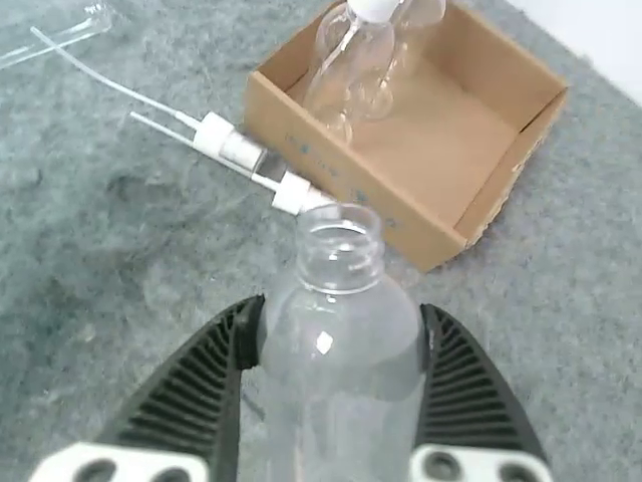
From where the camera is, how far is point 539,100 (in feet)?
1.09

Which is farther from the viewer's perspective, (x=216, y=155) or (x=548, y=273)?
(x=548, y=273)

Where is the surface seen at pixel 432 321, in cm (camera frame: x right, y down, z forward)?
(2.7, 2.2, 12.1)

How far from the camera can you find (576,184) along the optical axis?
1.168ft

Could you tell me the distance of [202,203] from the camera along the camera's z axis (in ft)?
0.91

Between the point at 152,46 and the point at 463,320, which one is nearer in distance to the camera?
the point at 463,320

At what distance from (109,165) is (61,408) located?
0.456ft

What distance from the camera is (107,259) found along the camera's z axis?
0.25m

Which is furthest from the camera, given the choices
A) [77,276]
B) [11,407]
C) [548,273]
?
[548,273]

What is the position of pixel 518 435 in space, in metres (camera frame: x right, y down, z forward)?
(0.034, 0.035, 0.082)

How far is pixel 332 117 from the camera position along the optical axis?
31.0 centimetres

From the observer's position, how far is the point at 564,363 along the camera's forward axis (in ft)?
0.95

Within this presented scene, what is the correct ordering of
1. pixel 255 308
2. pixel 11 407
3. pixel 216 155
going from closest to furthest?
1. pixel 255 308
2. pixel 11 407
3. pixel 216 155

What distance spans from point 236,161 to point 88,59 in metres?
0.13

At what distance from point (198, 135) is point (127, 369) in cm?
14.2

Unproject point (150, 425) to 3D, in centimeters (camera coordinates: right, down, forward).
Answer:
(-3.3, 3.4, 8.3)

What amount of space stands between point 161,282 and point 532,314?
233mm

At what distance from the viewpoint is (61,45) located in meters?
0.31

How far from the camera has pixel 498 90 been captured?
0.34 m

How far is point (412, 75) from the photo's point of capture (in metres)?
0.36

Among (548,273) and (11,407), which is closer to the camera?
(11,407)

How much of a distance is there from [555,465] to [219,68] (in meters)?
0.34

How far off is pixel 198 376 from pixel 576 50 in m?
0.45
